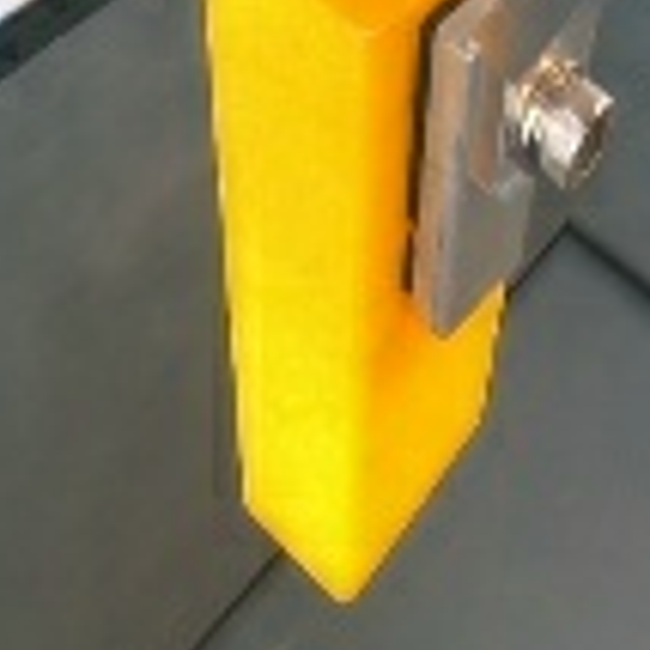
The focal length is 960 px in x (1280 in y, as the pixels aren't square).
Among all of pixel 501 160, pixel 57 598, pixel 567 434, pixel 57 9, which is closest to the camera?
pixel 501 160

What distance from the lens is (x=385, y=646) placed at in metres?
0.45

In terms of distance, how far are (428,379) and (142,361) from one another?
28.8cm

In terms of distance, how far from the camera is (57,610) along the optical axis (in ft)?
1.35

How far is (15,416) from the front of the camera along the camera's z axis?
1.328ft

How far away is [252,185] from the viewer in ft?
0.48

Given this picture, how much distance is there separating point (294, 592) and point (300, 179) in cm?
34.9

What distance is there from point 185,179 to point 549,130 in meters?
0.34

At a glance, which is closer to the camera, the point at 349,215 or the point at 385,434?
the point at 349,215

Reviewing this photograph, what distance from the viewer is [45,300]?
41.4 centimetres

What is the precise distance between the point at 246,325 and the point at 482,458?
367 millimetres

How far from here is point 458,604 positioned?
0.46 meters

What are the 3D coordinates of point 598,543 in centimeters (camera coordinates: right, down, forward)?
(14.0, 8.4, 48.1)

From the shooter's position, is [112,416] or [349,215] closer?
[349,215]

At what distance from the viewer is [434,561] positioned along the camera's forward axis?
476mm

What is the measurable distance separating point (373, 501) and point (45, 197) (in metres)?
0.28

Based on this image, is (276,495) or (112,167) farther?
(112,167)

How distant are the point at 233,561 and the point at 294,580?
0.110 feet

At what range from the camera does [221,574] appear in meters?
0.45

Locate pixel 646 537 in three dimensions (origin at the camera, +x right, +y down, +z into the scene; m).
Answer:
(0.166, 0.082, 0.482)

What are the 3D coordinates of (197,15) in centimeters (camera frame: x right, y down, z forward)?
(-6.0, -10.9, 45.8)

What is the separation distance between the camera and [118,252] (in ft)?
1.42

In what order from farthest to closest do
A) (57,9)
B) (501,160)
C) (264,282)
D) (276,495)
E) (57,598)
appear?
(57,9) > (57,598) > (276,495) > (264,282) > (501,160)
